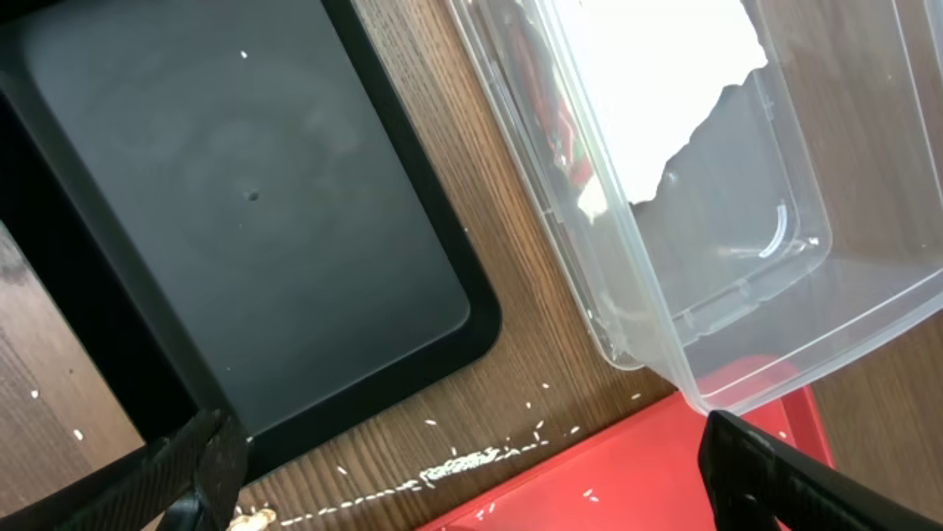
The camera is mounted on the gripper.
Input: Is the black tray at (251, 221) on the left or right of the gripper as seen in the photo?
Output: left
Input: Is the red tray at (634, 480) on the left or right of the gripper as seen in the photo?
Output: right
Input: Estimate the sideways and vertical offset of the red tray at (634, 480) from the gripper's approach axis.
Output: right by 11.2 cm / down by 20.4 cm
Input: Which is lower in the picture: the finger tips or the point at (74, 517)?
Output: the point at (74, 517)
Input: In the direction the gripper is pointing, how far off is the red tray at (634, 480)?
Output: 15.9 cm
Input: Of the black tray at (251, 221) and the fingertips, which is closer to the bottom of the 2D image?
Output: the fingertips
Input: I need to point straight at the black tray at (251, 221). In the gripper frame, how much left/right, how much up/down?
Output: left by 12.4 cm / down by 2.4 cm
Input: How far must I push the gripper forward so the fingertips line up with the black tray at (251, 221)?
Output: 18.1 cm
